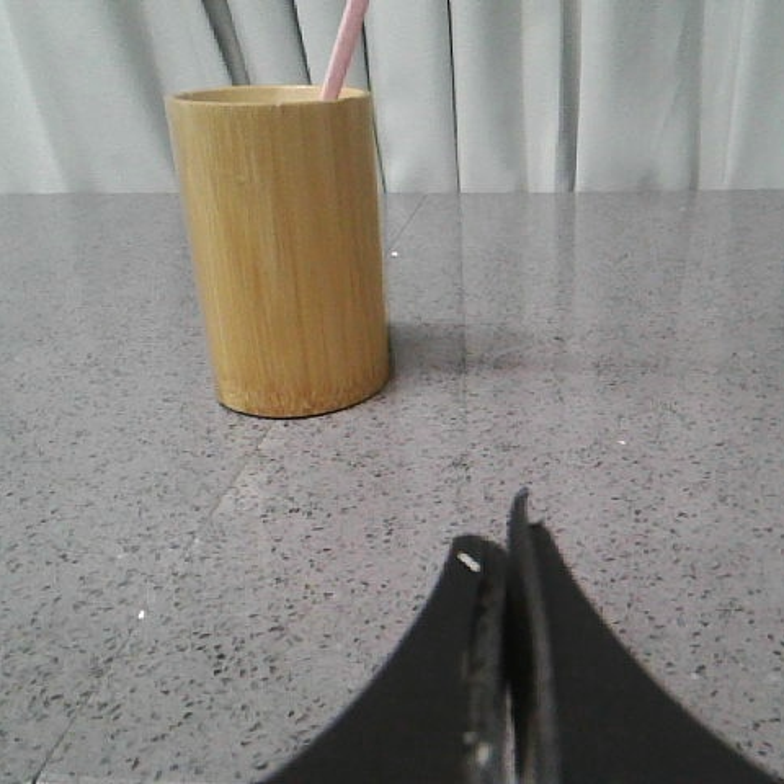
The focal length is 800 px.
A ruler laid along the bamboo holder located at column 289, row 245 would read about 15 cm.
The depth of the bamboo holder located at column 289, row 245 is 32 cm.
For the bamboo holder located at column 289, row 245, the width is 8 cm.
The chopstick located at column 343, row 49 lies at a distance from the bamboo holder located at column 289, row 245 of about 8 cm.
